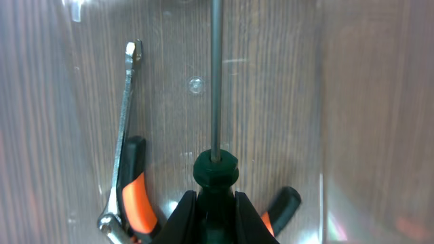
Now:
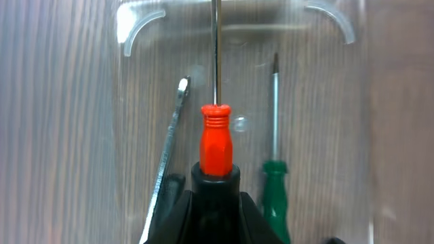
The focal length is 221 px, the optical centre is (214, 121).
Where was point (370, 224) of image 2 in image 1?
[321, 174]
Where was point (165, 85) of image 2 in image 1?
[120, 50]
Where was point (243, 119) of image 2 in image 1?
[199, 81]
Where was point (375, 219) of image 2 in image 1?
[327, 168]
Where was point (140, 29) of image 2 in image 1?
out of view
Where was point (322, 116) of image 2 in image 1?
[277, 74]
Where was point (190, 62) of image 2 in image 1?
[141, 24]
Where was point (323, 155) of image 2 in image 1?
[278, 112]
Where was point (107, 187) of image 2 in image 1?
[77, 152]
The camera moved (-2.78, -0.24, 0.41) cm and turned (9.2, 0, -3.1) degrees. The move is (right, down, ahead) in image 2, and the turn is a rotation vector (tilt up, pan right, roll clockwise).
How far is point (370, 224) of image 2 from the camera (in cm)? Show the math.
Match in image 1: (321, 174)
Lens distortion: small
Corrected for the turn = (321, 174) rotated by (-9.2, 0, 3.1) degrees = (323, 220)
Shift in x = 323 - 370 = -47 px
Pixels from centre = 323 - 214 = 109 px
Depth = (focal length × move right - pixels from centre × move ahead) / shift = (221 × (-2.78) - 109 × 0.41) / (-47) = (-614.38 - 44.69) / (-47) = -659.07 / (-47) = 14.0 cm
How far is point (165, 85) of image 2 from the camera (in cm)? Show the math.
Match in image 1: (120, 50)
Lens distortion: small
Corrected for the turn = (120, 50) rotated by (-9.2, 0, 3.1) degrees = (127, 83)
Shift in x = 127 - 165 = -38 px
Pixels from centre = 127 - 214 = -87 px
Depth = (focal length × move right - pixels from centre × move ahead) / shift = (221 × (-2.78) - (-87) × 0.41) / (-38) = (-614.38 - (-35.67)) / (-38) = -578.71 / (-38) = 15.2 cm
